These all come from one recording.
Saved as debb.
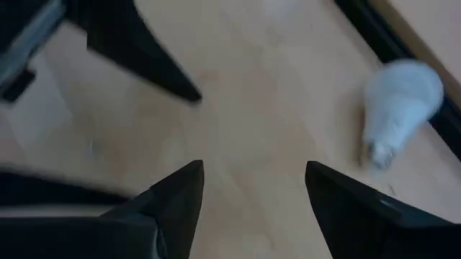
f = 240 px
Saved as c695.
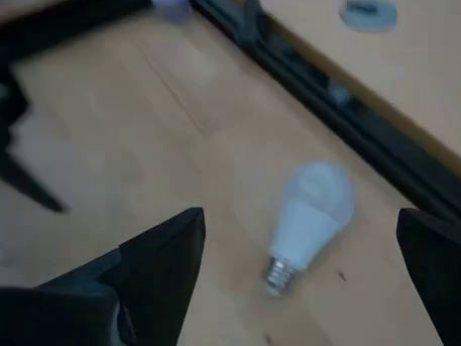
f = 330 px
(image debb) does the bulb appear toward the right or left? right
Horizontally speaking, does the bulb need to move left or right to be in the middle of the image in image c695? left
